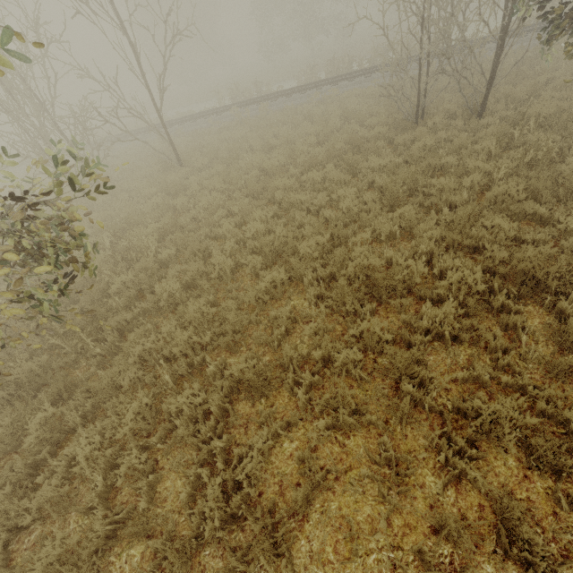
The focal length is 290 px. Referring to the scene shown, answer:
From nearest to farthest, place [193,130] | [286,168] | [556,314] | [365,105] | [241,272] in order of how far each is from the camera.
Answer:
[556,314], [241,272], [286,168], [365,105], [193,130]

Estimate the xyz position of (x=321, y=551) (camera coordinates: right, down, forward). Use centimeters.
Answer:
(36, 268, 289)

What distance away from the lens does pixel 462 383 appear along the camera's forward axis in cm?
375

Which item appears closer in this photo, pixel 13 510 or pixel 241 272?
pixel 13 510

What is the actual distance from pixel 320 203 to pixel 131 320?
17.8ft

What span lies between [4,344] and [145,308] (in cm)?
225

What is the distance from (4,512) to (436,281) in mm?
6741

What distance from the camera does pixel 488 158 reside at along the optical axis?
734 cm

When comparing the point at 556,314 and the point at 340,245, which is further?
the point at 340,245

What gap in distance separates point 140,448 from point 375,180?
7870 mm

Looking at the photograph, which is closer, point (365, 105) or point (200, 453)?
point (200, 453)

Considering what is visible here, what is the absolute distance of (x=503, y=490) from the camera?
270cm

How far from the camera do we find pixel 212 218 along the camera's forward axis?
837 cm

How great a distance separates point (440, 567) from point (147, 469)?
339 centimetres

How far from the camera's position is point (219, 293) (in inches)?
251

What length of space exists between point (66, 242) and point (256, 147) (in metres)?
10.8

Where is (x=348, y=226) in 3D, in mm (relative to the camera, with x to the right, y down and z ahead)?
(1530, -1486, 7043)

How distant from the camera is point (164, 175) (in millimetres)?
12969

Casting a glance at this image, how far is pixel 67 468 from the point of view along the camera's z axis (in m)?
4.06

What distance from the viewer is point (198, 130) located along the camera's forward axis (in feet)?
59.0

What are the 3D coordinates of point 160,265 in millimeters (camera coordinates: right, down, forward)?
(-3382, -566, 7703)

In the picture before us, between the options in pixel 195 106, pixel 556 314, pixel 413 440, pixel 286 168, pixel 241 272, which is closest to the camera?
pixel 413 440

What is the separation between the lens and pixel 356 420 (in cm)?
348
